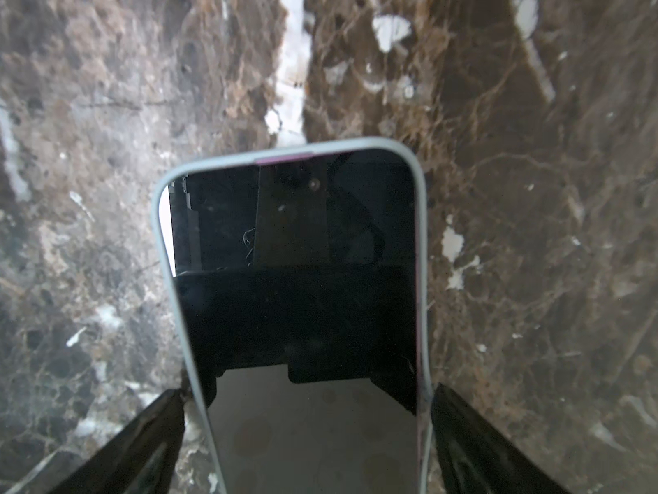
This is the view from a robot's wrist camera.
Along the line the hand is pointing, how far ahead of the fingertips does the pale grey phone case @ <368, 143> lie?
0.025 m
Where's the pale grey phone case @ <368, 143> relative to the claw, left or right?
right
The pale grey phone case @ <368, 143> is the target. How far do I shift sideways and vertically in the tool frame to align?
right by 0.020 m, up by 0.076 m
